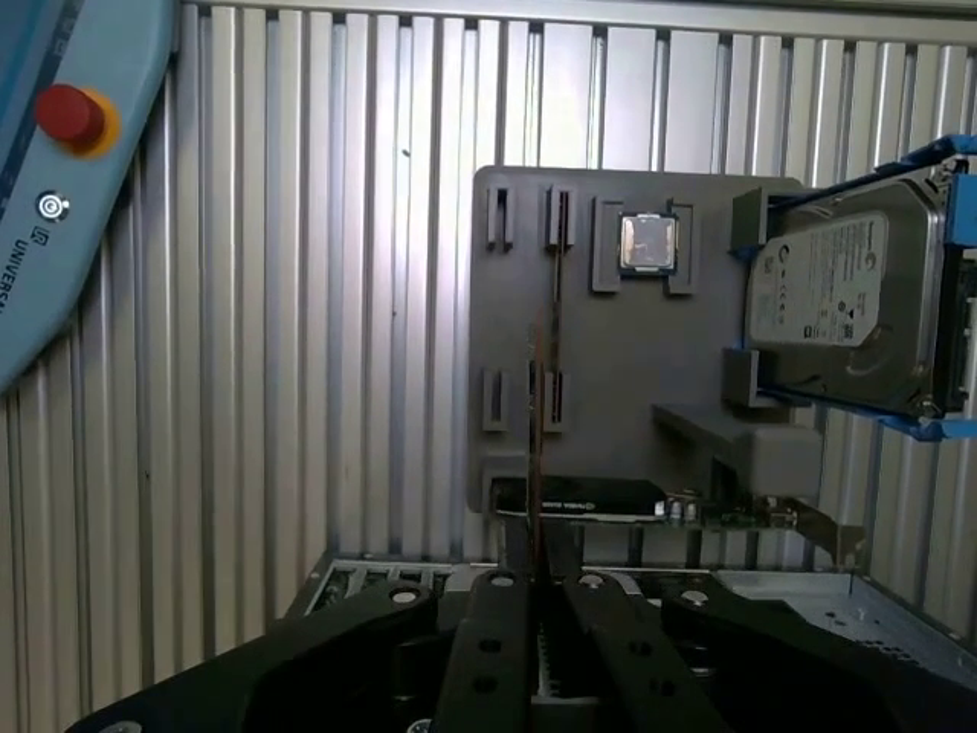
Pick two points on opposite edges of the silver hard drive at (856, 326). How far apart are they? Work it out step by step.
Actual size ~ 9.8 cm
Edge pixels: (851, 404), (868, 184)
Apparent size = sqrt((868 - 851)**2 + (404 - 184)**2) = 221 px
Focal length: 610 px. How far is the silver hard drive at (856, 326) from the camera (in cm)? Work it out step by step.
Distance from the camera = focal length * actual size / apparent size = 610 * 9.8 / 221 = 27.0 cm
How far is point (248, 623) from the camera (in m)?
0.392
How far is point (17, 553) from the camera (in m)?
0.383
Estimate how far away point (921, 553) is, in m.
0.403
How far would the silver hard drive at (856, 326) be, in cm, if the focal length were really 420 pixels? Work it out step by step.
Distance from the camera = focal length * actual size / apparent size = 420 * 9.8 / 221 = 18.6 cm
